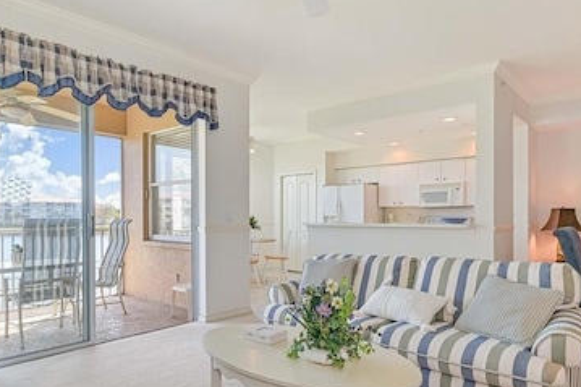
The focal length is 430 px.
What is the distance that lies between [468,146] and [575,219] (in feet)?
6.29

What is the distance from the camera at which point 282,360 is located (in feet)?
6.77

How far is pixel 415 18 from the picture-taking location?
143 inches

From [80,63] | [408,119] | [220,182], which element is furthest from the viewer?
[408,119]

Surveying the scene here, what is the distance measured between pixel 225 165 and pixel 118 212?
5.11 feet

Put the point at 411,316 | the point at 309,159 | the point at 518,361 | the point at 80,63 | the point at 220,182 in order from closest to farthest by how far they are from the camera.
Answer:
1. the point at 518,361
2. the point at 411,316
3. the point at 80,63
4. the point at 220,182
5. the point at 309,159

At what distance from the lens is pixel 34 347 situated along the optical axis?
347 cm

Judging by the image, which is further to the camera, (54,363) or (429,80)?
(429,80)

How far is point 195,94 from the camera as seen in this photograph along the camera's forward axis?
4421 millimetres

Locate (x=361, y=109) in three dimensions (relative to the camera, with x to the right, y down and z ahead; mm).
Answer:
(908, -1083, 5851)

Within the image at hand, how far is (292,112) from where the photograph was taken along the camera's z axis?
6.75 meters

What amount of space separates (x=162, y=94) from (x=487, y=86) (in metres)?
3.33

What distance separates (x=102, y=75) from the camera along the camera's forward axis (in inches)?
144

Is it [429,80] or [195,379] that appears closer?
[195,379]

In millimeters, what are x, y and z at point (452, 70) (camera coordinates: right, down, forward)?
(1714, -1300, 4879)

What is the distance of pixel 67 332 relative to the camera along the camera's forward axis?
374 centimetres

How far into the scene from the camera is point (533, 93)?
5901 mm

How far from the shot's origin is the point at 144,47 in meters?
4.04

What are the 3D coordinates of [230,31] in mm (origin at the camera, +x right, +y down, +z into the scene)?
(-532, -1379, 3807)

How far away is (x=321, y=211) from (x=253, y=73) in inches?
157

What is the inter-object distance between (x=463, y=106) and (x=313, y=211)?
163 inches

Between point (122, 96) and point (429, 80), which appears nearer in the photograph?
point (122, 96)

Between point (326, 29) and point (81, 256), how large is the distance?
2899mm
